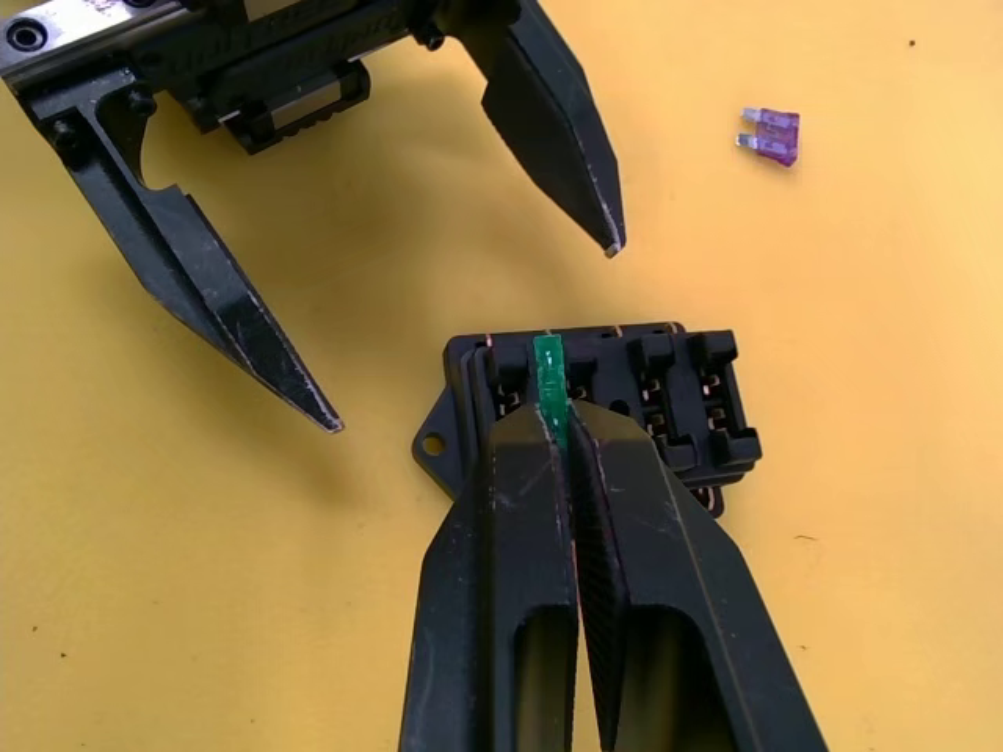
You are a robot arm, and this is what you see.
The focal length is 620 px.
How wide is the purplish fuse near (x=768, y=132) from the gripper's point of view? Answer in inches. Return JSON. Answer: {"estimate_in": 0.7}
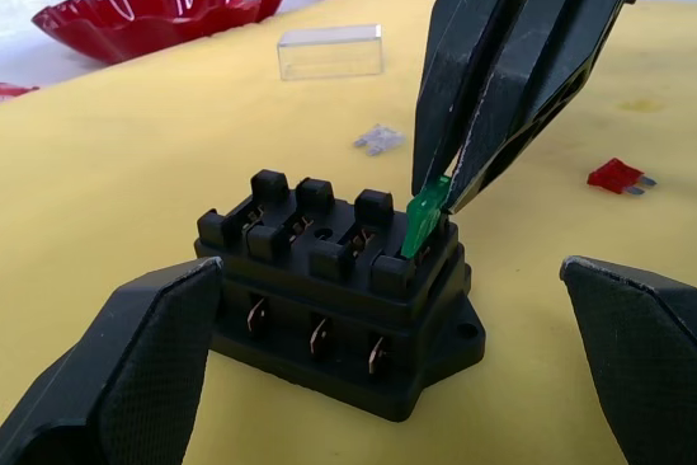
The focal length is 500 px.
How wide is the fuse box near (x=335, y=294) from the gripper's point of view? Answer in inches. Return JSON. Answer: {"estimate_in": 2.1}
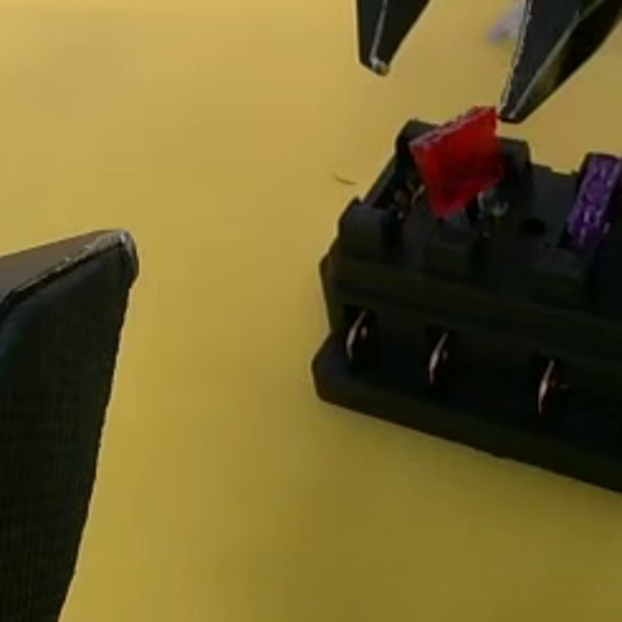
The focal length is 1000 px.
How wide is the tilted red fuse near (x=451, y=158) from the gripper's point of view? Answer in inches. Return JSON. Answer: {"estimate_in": 0.6}
